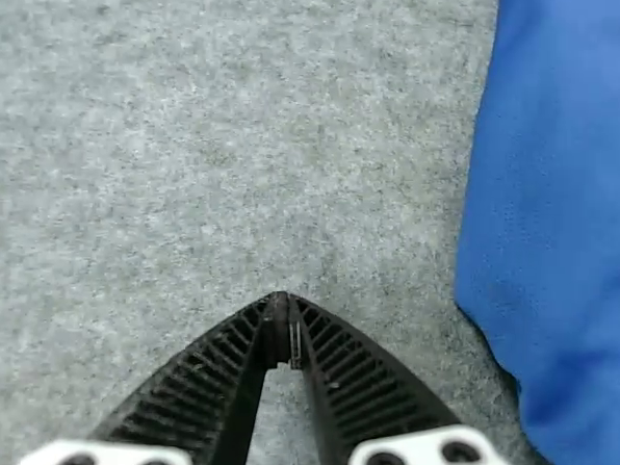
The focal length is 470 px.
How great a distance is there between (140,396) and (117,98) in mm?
112

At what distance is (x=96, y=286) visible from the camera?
0.146 meters

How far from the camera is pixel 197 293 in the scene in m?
0.146

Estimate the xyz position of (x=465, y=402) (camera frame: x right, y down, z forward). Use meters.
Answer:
(0.046, 0.050, 0.141)

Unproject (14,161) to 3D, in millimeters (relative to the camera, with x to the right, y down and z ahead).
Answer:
(-97, -23, 156)

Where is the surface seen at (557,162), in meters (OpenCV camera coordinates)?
(0.062, -0.017, 0.119)

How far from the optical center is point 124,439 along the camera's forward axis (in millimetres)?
77

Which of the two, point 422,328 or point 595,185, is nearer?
point 595,185

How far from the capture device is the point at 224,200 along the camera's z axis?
6.08 inches

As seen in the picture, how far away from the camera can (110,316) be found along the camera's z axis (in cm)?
14.4

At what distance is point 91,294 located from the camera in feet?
0.478

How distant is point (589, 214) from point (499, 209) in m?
0.023

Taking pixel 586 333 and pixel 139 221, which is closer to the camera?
pixel 586 333

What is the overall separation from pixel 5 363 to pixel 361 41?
0.156 m

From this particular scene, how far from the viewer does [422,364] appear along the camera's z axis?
143mm

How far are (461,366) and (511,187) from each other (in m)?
0.055

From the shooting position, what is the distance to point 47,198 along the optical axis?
0.501 feet

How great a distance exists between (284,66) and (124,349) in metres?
0.107

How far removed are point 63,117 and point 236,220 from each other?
69 mm

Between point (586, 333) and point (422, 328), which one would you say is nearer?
point (586, 333)

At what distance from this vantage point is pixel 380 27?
171mm
